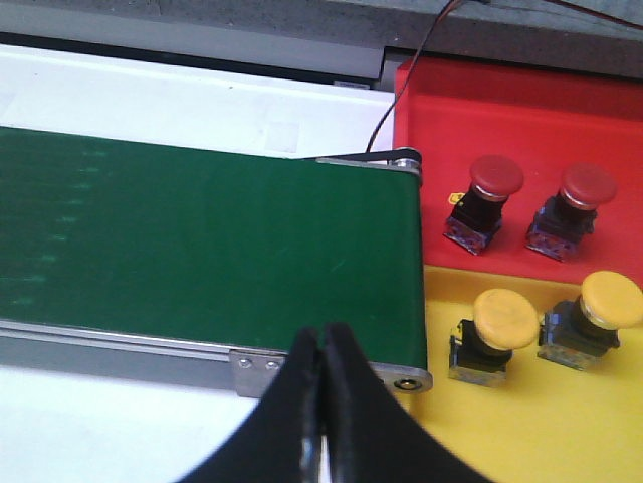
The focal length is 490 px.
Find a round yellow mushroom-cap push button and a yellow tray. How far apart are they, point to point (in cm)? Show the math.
Round yellow mushroom-cap push button: at (505, 319), depth ≈ 28.7 cm
Yellow tray: at (561, 423), depth ≈ 32.9 cm
Gap across the image ≈ 9.2 cm
Depth gap = 32.9 − 28.7 = 4.2 cm
Total distance = √(gap across the image² + depth gap²) = √(9.2² + 4.2²) = 10.1 cm
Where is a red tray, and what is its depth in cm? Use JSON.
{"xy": [463, 110], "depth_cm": 51.7}
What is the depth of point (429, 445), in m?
0.068
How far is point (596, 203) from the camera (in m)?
0.351
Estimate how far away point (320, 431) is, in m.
0.085
